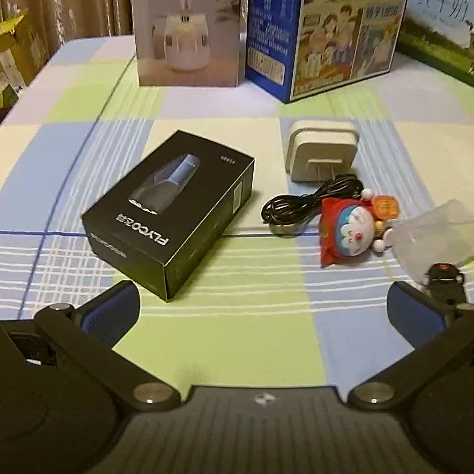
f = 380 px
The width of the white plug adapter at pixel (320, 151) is 62 mm.
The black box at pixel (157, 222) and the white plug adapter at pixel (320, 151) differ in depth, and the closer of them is the black box.
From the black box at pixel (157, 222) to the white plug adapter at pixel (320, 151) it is 152 mm.
